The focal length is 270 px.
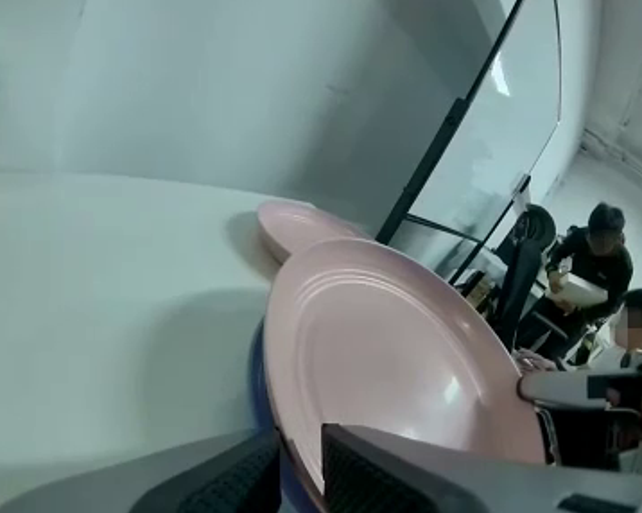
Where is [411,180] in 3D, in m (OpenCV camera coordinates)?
(0.230, -0.197, 0.678)

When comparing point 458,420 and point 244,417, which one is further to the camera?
point 458,420

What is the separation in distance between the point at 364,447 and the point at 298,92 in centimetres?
76.4

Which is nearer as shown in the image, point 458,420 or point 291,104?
point 458,420

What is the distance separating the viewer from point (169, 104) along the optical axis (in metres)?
0.49

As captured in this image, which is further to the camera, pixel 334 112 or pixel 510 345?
pixel 510 345

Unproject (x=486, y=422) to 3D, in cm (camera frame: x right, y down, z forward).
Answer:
(14.0, 13.2, 18.0)

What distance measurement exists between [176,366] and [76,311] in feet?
0.28

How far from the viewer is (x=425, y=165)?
657 millimetres

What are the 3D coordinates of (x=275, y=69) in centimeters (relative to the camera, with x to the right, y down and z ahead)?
(-10.0, -44.9, 58.6)

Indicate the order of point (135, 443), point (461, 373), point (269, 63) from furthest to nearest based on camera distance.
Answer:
1. point (269, 63)
2. point (461, 373)
3. point (135, 443)

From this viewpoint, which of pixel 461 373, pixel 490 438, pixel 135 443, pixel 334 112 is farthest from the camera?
pixel 334 112

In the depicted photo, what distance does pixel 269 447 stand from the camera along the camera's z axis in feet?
0.27

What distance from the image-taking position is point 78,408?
0.10 m

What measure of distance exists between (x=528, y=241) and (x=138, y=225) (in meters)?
1.28

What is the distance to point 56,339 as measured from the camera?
12.1cm

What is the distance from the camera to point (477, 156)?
81.1 centimetres

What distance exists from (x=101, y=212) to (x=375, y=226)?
1.15 meters

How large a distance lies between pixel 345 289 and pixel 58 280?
0.23 m

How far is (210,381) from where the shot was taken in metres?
0.16

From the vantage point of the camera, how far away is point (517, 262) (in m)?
1.04

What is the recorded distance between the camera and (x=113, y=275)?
0.19 meters

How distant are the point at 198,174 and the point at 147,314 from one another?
1.755 feet
